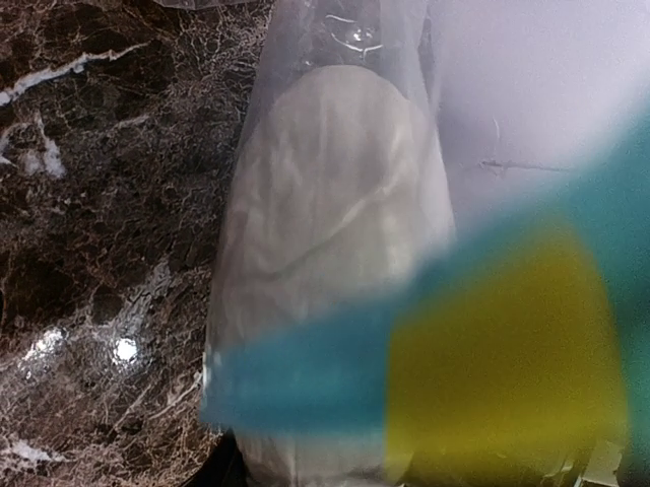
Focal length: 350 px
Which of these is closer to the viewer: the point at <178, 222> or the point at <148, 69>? point at <148, 69>
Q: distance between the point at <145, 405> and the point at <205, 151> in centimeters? 13.6
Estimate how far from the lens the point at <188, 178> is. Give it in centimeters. 16.4
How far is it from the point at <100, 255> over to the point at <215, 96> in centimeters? 10.1
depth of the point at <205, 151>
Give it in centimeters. 17.2
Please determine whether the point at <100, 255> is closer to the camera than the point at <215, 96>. yep
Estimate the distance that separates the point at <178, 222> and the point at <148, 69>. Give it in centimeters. 7.6
